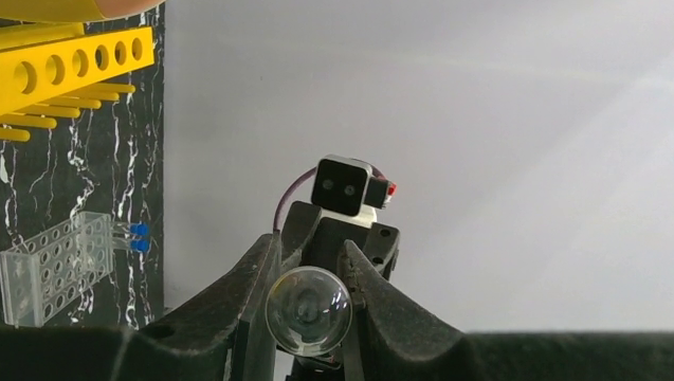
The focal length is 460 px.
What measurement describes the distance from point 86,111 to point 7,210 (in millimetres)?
153

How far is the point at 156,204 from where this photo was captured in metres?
0.737

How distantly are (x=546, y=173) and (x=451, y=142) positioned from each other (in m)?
0.156

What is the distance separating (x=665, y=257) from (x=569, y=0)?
0.433 meters

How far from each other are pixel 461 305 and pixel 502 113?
1.072ft

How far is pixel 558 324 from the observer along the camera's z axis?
0.788m

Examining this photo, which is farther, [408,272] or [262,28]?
[408,272]

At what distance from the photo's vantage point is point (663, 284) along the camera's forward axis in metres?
0.759

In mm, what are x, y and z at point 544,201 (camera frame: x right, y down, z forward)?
(331, 18, 747)

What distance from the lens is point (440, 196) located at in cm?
76.0

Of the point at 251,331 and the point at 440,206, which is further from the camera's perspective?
the point at 440,206

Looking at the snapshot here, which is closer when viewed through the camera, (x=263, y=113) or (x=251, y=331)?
(x=251, y=331)

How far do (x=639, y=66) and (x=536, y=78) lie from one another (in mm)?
145

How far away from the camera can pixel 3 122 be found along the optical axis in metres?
0.350

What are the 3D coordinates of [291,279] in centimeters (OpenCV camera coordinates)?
(-1.0, 2.0, 10.2)

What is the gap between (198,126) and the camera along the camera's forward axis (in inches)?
29.91

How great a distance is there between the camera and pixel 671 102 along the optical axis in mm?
698

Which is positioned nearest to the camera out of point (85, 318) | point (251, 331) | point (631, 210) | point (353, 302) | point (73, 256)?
point (251, 331)

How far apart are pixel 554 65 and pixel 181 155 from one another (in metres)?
0.612

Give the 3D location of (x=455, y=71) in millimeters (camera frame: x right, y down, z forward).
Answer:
(184, -186, 719)

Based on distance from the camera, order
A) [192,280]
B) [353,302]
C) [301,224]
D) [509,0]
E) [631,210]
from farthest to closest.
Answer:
[192,280] > [631,210] > [509,0] > [301,224] > [353,302]

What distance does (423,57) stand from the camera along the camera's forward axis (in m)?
0.719

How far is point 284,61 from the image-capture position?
733 millimetres
